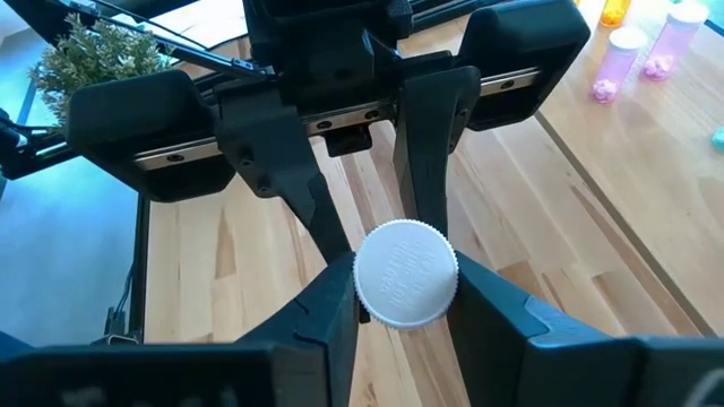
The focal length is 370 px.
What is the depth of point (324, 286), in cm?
8.0
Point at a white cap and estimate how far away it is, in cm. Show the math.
Location: (406, 271)
Edge pixels: (406, 219), (406, 328)
Size in the image = 328 - 219 = 109 px
Actual size ~ 2.6 cm
Depth = focal length * actual size / size in the image = 370 * 2.6 / 109 = 8.8 cm
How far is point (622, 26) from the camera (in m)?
0.393
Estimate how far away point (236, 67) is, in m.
0.631
